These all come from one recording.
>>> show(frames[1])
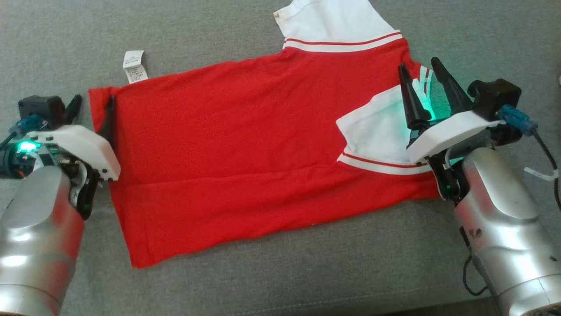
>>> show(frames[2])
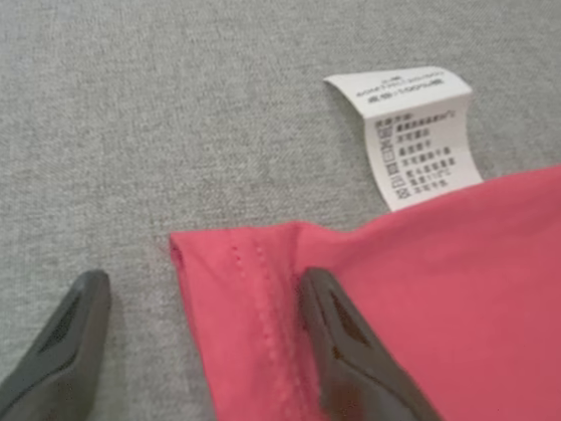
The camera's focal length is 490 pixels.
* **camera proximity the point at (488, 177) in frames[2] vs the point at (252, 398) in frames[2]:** the point at (252, 398) in frames[2]
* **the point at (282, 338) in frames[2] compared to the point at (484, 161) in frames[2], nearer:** the point at (282, 338) in frames[2]
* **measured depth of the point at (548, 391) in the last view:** 10 centimeters
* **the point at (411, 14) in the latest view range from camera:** 17 centimeters
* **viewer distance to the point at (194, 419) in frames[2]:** 9 centimeters
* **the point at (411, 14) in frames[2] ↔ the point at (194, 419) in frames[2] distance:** 15 centimeters
